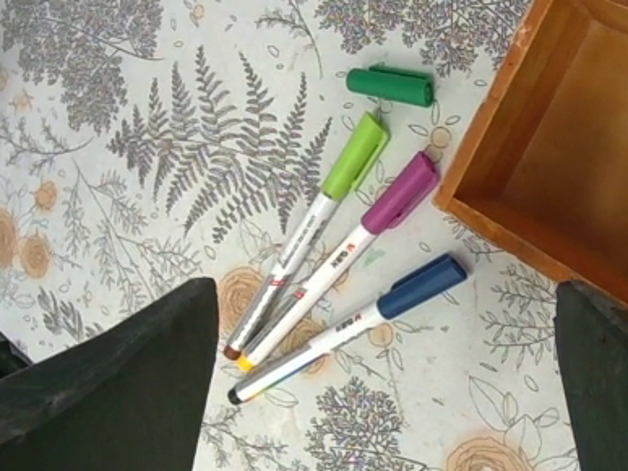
depth to the spot at <625, 244> (metres) = 0.252
depth to the spot at <520, 216> (metres) = 0.269
depth to the spot at <586, 93> (metres) = 0.260
depth to the spot at <576, 145> (metres) = 0.262
depth to the spot at <560, 69> (metres) = 0.258
